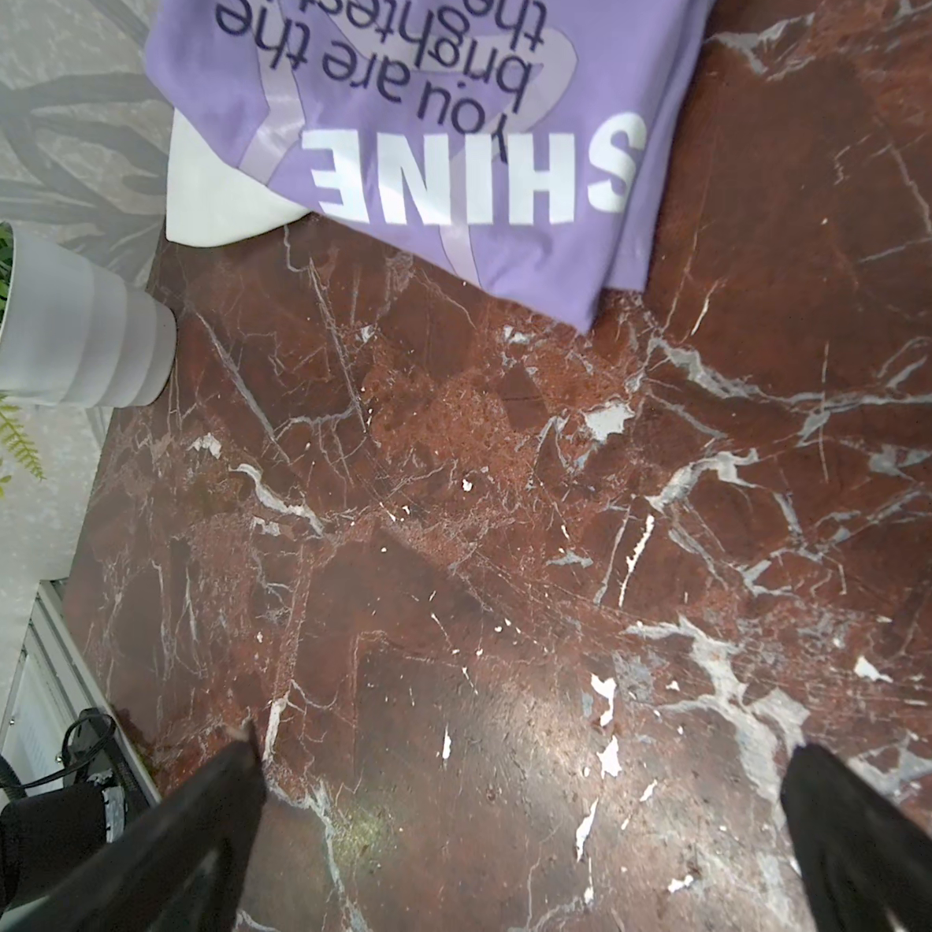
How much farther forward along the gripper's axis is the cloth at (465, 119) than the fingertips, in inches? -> The cloth at (465, 119): 7.1 inches.
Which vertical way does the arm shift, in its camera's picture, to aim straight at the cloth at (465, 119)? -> Move up in the image.
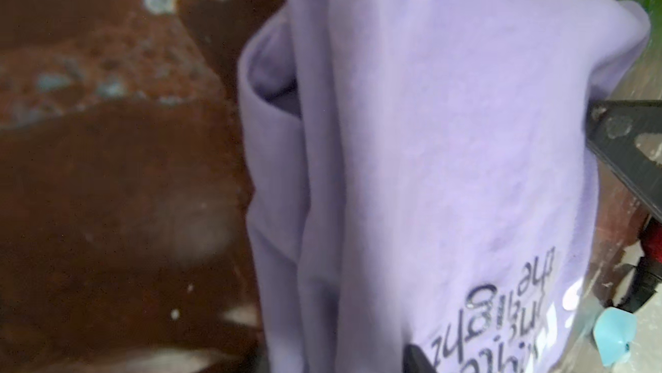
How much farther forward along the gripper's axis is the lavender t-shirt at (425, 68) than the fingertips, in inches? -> The lavender t-shirt: 0.6 inches.
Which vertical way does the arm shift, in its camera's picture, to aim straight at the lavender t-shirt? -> Move up in the image.
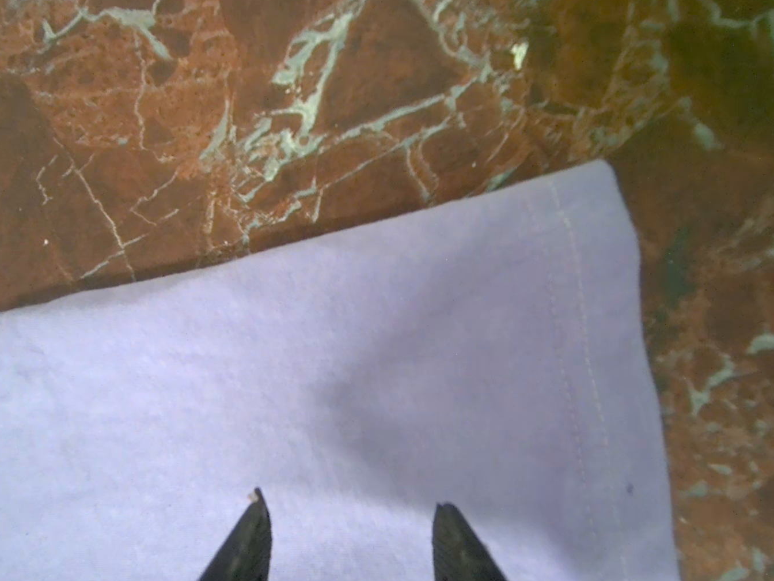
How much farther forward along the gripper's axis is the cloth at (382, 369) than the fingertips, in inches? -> The cloth: 1.3 inches.
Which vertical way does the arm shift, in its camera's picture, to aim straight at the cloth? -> Move up in the image.
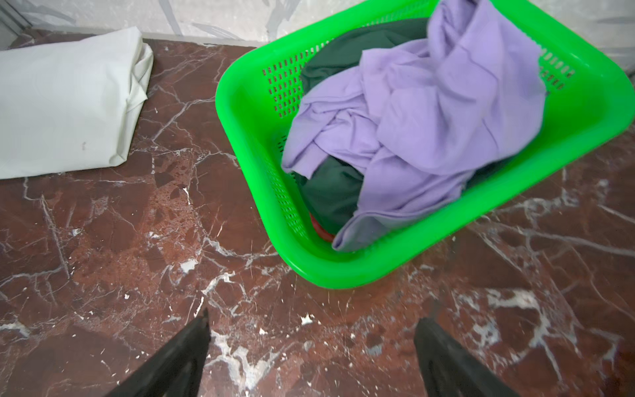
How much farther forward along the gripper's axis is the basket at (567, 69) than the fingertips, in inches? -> The basket: 8.3 inches.
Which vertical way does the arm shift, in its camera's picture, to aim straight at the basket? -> Move up in the image.
